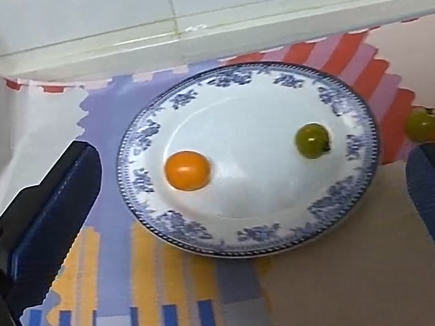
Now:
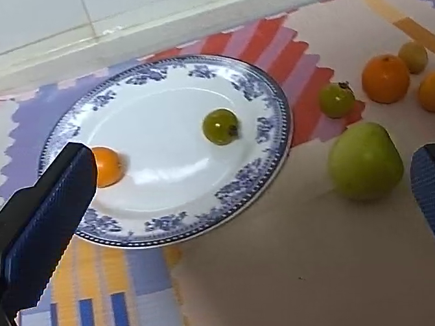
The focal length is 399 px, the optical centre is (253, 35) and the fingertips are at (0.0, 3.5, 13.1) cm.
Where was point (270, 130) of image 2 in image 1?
[360, 149]
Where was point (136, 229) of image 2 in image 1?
[228, 238]
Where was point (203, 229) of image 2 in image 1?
[298, 243]
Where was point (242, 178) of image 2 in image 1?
[335, 194]
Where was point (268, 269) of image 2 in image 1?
[357, 284]
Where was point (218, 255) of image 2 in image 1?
[310, 268]
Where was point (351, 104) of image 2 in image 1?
[434, 130]
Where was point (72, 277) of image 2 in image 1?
[156, 281]
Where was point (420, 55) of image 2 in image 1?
out of view
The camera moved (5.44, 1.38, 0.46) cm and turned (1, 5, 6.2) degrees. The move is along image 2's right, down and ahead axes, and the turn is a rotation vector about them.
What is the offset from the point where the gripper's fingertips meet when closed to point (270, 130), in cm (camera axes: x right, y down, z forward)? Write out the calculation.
In image 1: (360, 149)
Lens distortion: too large to triangulate
Estimated depth ≈ 29.6 cm
Right of the camera ≈ 1.3 cm
Down from the camera ≈ 7.2 cm
From the fingertips = (right, down, depth) − fingertips = (1.3, 7.2, 29.6) − (0.0, 3.5, 13.1) = (1.3, 3.7, 16.5) cm
Is that point where the fingertips would close? no
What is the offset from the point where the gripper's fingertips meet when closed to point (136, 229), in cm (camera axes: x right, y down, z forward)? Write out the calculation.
In image 1: (228, 238)
Lens distortion: too large to triangulate
Estimated depth ≈ 23.3 cm
Right of the camera ≈ -7.7 cm
Down from the camera ≈ 12.8 cm
From the fingertips = (right, down, depth) − fingertips = (-7.7, 12.8, 23.3) − (0.0, 3.5, 13.1) = (-7.7, 9.3, 10.2) cm
Is that point where the fingertips would close? no
